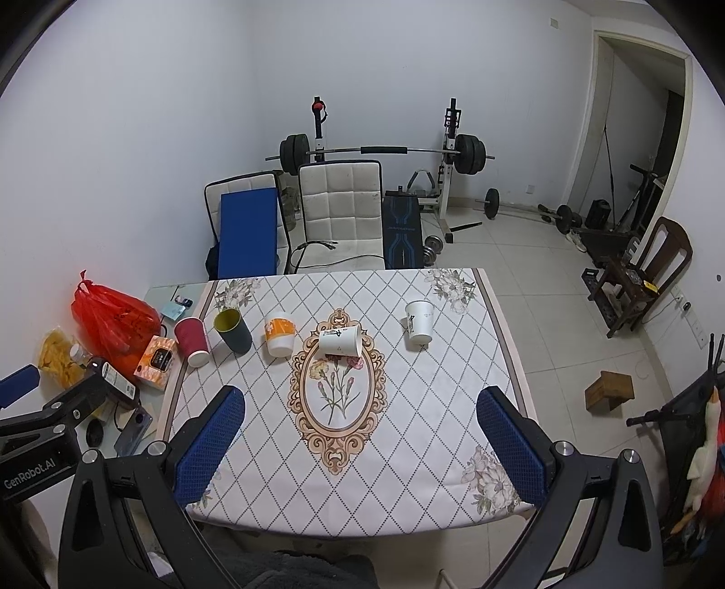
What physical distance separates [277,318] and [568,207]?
2.841m

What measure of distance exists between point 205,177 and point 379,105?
1.432m

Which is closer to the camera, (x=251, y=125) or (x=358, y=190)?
(x=358, y=190)

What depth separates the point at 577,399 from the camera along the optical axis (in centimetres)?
118.6

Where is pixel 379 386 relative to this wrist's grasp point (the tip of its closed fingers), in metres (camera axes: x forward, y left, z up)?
(0.468, -0.042, -0.136)

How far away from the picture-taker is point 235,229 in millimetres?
1207

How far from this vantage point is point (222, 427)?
91 millimetres

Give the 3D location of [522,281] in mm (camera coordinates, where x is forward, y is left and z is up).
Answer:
(1817, -1197, 194)

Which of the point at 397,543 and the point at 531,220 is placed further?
the point at 531,220

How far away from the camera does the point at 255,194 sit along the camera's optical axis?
118.6 centimetres

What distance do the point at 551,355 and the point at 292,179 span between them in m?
2.303

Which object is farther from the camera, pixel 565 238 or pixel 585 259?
pixel 565 238

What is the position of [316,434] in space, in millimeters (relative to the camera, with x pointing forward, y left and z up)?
(529, 89, -260)

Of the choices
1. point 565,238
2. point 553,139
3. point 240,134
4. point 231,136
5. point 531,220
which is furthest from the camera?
point 531,220

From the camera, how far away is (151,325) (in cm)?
65.3

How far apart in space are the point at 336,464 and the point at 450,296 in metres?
0.526

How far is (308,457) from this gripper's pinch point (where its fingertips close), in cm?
46.3

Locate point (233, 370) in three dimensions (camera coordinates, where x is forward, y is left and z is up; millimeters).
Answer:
(630, 313, -155)

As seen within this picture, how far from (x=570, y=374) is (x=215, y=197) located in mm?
2221

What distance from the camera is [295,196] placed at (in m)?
2.225

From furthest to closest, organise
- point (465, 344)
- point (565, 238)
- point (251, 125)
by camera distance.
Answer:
point (565, 238)
point (251, 125)
point (465, 344)

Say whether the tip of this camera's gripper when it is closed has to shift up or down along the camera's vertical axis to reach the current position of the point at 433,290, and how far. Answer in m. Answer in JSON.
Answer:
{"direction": "up", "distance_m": 0.087}

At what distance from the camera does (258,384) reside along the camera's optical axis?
0.605 m

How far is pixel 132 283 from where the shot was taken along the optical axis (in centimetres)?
75.5

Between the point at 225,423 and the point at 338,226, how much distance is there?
138.1 centimetres

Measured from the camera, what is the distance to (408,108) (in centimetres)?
177.9

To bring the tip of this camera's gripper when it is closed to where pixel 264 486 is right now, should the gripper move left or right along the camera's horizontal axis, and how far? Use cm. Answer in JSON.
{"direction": "left", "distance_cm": 19.1}
